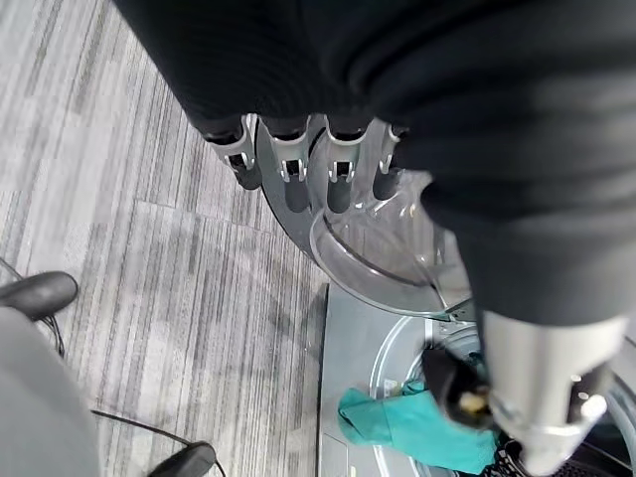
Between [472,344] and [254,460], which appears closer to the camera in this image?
[472,344]

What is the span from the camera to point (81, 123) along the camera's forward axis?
53.6 centimetres

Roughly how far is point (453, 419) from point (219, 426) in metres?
0.623

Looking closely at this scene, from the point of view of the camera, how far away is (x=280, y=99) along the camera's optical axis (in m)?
0.080

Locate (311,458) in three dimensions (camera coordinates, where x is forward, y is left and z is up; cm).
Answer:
(72.7, 3.5, -47.1)

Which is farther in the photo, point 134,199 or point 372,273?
point 134,199

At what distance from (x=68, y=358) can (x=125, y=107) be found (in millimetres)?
444

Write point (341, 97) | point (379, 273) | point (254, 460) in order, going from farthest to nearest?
point (254, 460) → point (379, 273) → point (341, 97)

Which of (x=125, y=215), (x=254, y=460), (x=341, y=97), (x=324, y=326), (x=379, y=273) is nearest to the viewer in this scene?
(x=341, y=97)

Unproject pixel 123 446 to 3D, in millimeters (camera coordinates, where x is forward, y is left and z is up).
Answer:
(512, 333, -314)

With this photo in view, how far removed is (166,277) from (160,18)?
0.599 meters

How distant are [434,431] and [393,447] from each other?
0.075 m

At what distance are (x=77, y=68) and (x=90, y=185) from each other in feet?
0.679

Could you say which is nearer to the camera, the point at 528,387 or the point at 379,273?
the point at 528,387

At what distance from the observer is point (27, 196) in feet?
1.582

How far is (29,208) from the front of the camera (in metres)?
0.482

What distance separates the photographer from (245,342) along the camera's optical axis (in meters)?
0.667

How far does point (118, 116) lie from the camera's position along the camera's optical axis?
0.571 meters

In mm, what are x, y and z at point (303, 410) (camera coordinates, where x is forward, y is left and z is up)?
(731, 54, -364)

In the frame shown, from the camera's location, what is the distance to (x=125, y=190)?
0.566 metres

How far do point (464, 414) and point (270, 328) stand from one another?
632 mm

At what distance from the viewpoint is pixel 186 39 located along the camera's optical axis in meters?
0.065

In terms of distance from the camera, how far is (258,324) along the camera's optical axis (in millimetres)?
691
